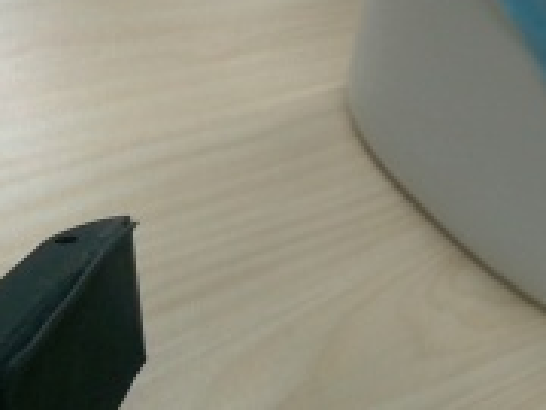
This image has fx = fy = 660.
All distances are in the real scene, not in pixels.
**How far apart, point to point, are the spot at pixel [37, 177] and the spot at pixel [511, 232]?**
16.9 cm

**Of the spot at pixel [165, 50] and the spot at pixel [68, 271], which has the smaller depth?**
the spot at pixel [68, 271]

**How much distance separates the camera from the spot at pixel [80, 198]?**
24.2 cm

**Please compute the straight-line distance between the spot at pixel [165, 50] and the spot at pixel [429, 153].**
13.7 cm

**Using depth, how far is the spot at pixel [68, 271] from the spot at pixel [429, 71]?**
16.9 cm

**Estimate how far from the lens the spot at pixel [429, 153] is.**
23.9 cm

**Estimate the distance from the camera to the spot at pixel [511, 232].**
22.2 cm

